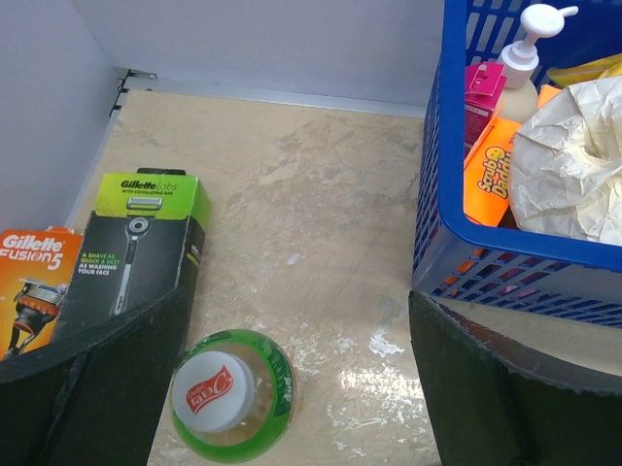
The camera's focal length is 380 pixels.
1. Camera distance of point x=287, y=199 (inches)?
Roughly 16.7 in
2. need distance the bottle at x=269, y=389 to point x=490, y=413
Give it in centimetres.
Roughly 11.3 cm
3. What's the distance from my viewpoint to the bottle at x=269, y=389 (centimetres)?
Roughly 17.2 cm
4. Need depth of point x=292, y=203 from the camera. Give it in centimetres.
Roughly 42.3 cm
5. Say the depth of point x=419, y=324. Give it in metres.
Roughly 0.132 m
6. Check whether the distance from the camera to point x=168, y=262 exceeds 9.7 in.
Yep
